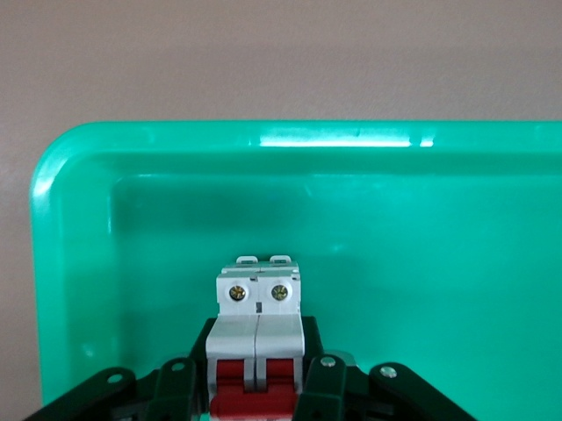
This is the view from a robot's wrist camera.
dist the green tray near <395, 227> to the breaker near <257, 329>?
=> 9.9 centimeters
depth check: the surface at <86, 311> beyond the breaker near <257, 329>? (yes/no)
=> Yes
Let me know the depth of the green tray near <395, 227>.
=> 18.7 centimeters
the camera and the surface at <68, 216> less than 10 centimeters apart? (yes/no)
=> No
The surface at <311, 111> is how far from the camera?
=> 18.2 centimeters
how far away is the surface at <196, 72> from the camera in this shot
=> 18.0 centimeters
